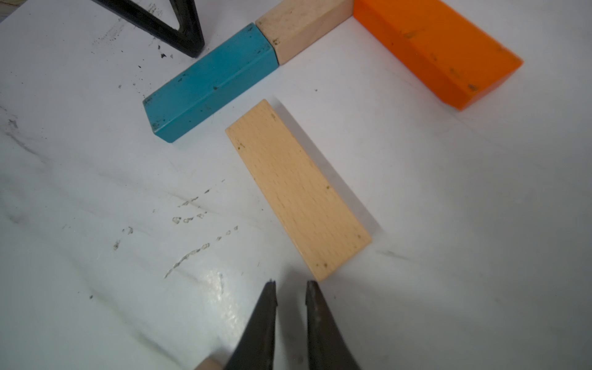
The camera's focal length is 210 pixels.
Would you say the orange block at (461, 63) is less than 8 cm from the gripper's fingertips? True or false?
false
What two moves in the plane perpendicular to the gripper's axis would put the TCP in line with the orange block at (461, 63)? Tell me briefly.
Shift 8.3 cm to the right and 8.9 cm up.
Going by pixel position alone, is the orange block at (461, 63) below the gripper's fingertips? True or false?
False.
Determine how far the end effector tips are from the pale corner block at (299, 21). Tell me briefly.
About 14.4 cm straight-line.
